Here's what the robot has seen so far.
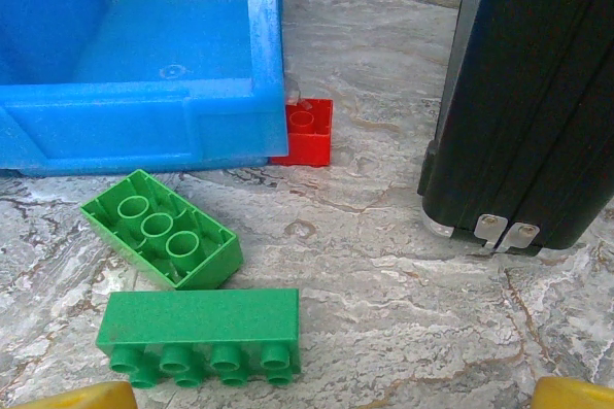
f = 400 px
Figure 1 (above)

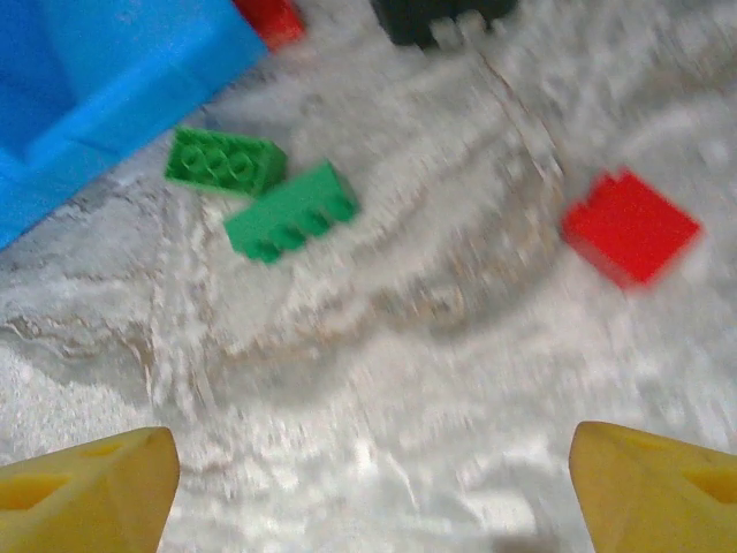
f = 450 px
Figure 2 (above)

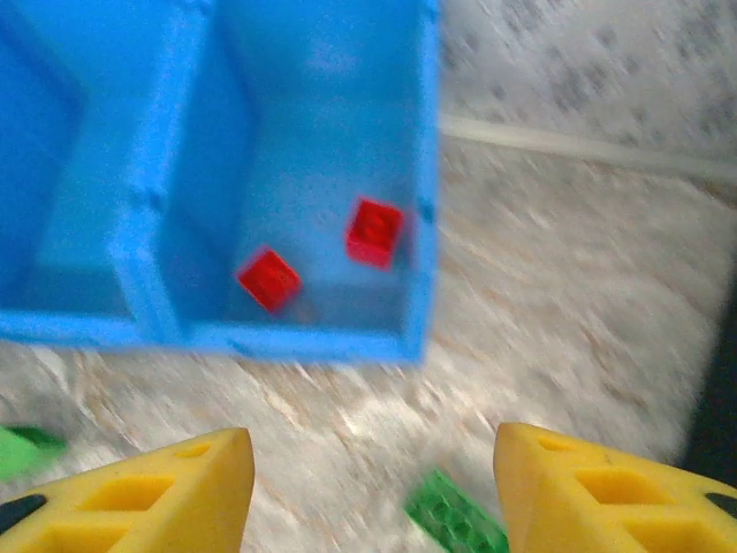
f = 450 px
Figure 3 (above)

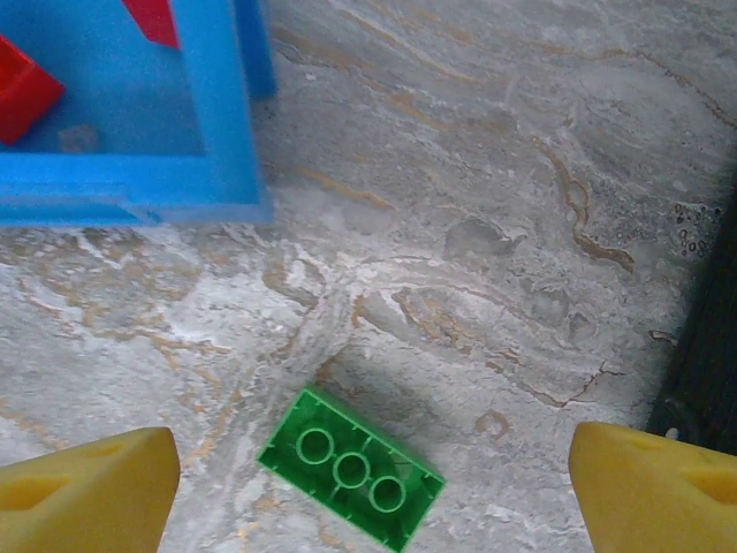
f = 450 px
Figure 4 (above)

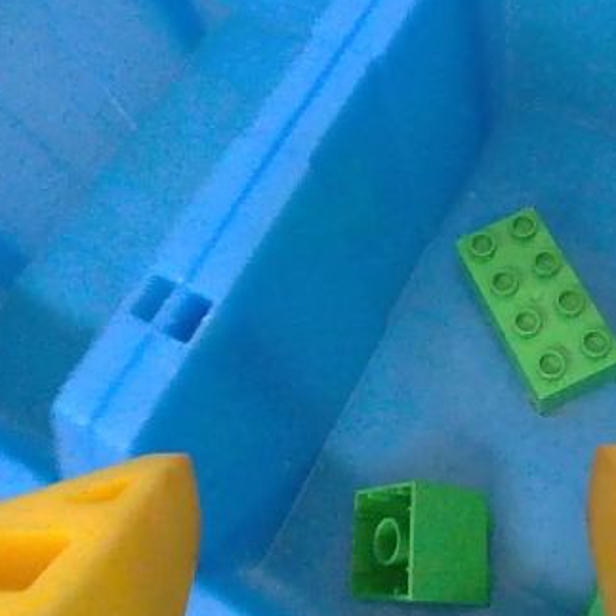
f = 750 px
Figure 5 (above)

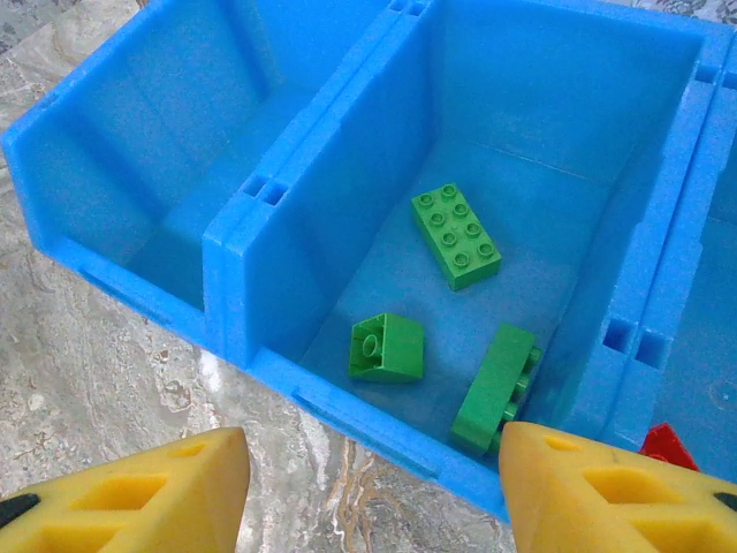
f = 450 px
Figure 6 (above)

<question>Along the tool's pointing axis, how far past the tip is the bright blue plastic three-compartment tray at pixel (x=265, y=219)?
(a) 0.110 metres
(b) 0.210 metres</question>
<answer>(a)</answer>
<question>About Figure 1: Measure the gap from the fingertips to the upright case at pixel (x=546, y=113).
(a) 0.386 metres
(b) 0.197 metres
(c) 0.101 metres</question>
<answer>(c)</answer>
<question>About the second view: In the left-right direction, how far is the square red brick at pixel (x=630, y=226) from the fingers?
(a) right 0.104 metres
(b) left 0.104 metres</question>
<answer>(a)</answer>
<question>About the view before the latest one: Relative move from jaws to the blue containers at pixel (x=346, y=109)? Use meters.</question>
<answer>Left 0.011 metres / up 0.012 metres / forward 0.116 metres</answer>
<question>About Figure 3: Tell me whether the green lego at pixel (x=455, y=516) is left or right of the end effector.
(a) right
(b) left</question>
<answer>(a)</answer>
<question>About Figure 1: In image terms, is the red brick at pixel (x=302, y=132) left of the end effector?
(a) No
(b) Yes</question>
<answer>(b)</answer>
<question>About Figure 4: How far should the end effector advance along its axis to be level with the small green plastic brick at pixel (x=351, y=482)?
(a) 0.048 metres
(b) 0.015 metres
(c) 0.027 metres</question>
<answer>(a)</answer>
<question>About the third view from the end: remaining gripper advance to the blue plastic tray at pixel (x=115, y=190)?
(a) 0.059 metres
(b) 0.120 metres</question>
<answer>(a)</answer>
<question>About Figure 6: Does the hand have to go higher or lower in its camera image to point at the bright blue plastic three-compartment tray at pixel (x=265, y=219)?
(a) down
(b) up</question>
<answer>(b)</answer>
